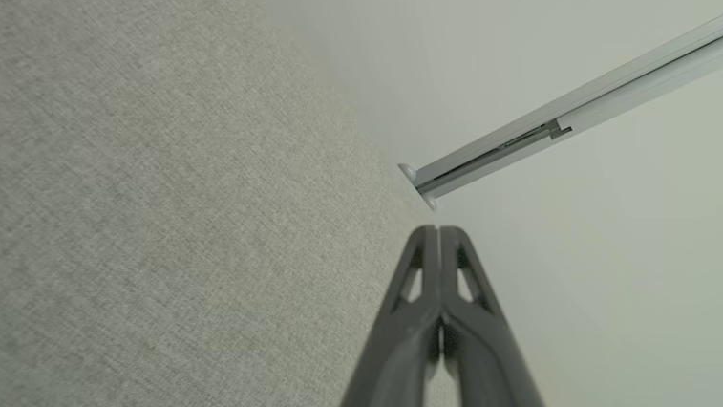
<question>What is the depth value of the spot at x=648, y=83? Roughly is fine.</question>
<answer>Estimated at 639 mm.</answer>
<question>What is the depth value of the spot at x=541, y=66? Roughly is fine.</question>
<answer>Estimated at 668 mm.</answer>
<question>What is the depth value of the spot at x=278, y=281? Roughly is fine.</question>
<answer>Estimated at 243 mm.</answer>
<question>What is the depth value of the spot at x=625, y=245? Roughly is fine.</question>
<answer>Estimated at 794 mm.</answer>
